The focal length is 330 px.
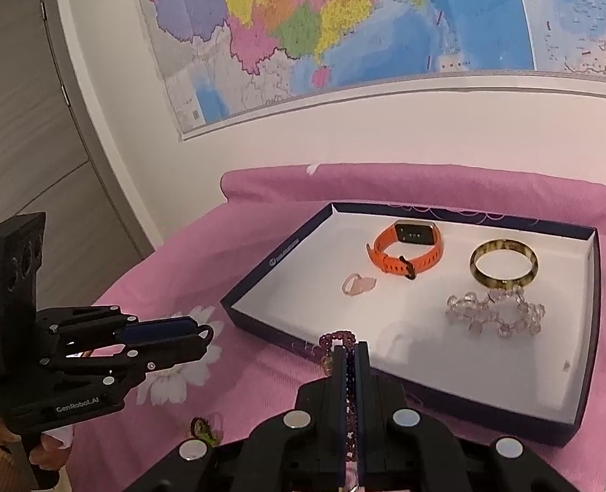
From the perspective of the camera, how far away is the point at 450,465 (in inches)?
2.02

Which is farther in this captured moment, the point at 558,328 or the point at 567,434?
the point at 558,328

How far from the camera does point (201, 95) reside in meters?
0.64

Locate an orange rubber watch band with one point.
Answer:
[407, 251]

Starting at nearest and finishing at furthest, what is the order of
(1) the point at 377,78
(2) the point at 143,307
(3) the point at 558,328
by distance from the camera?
(3) the point at 558,328
(1) the point at 377,78
(2) the point at 143,307

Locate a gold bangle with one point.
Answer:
[503, 262]

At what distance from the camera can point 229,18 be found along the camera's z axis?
1.492 feet

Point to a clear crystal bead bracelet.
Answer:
[496,313]

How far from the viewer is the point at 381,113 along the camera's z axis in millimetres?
392

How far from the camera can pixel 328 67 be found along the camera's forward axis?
15.80 inches

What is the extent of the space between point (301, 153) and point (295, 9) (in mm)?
240

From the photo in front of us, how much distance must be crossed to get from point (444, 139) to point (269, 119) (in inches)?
12.10

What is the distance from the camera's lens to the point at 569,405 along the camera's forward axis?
0.427 ft

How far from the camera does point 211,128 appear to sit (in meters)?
0.68

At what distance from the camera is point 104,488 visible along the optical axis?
7.37 inches

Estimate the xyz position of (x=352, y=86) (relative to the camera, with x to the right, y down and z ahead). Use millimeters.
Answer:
(58, -211, 395)

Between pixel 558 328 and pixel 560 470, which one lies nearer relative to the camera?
pixel 560 470

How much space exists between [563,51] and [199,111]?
2.227ft

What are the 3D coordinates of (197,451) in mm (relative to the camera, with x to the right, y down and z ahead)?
(-26, 46, 62)

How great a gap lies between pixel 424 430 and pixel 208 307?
12.79 inches

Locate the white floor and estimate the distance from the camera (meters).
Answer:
[543, 358], 0.166 meters
